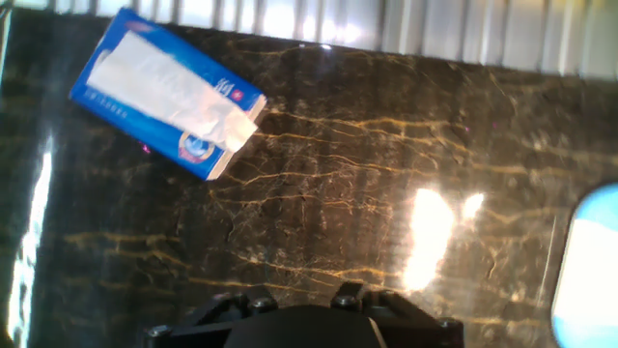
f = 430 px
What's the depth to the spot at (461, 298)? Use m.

About 0.429 m.

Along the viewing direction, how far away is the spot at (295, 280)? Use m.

About 0.425 m.

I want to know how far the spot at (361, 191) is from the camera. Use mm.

About 426 mm.

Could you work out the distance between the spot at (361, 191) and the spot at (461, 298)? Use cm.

About 14.2 cm.

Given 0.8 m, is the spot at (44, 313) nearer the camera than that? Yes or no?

Yes.

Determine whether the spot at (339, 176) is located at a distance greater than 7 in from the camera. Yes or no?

Yes.

